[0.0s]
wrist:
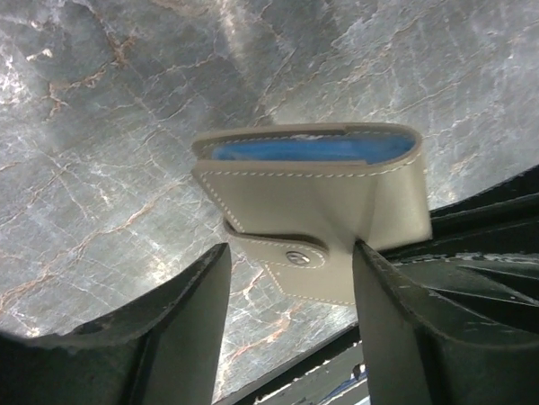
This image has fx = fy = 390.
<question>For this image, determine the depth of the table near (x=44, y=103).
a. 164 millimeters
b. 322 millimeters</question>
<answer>a.</answer>
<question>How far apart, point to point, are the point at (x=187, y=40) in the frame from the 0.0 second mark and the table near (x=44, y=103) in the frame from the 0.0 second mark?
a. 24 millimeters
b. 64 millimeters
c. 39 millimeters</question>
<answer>b.</answer>
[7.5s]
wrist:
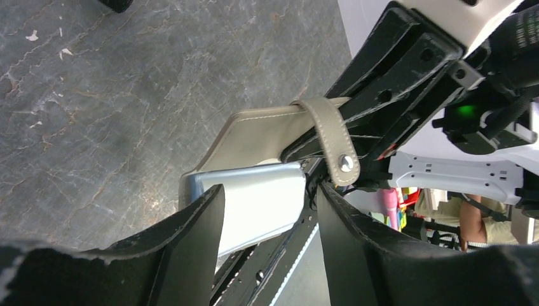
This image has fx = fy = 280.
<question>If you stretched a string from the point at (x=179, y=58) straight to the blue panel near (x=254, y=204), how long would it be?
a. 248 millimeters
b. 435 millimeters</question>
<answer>a.</answer>
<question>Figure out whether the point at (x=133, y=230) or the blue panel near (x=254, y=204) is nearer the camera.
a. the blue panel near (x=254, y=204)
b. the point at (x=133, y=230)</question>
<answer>a.</answer>
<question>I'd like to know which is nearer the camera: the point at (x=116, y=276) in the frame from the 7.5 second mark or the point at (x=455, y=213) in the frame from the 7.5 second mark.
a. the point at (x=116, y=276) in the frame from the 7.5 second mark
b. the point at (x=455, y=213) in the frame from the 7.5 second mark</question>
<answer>a.</answer>
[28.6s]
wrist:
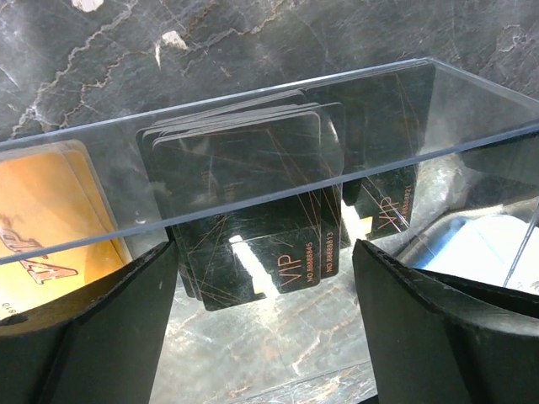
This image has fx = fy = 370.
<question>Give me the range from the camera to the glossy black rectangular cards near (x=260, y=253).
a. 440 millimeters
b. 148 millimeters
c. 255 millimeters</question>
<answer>b.</answer>
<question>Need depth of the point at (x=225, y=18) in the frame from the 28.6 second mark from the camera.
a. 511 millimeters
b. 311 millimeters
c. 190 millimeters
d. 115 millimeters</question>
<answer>d.</answer>
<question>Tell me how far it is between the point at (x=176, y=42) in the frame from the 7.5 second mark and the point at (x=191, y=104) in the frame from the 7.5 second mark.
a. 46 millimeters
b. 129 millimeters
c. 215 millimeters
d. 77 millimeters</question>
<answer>d.</answer>
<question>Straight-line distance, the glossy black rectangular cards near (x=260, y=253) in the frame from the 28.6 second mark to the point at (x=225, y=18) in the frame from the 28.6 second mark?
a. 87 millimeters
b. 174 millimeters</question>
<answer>a.</answer>
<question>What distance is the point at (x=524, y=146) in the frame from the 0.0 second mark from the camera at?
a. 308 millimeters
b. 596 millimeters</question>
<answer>a.</answer>
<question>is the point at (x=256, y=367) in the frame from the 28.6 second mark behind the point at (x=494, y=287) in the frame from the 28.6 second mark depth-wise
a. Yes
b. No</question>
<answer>a.</answer>
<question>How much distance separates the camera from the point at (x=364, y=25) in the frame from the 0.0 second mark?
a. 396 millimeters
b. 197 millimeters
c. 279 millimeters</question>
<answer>b.</answer>
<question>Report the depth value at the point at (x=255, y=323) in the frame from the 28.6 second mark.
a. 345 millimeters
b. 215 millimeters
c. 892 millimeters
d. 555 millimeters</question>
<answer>b.</answer>
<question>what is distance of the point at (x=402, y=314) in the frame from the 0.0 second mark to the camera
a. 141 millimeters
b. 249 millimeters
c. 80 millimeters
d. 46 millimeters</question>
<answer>c.</answer>
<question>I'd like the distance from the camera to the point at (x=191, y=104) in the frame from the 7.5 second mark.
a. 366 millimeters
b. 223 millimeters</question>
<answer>a.</answer>
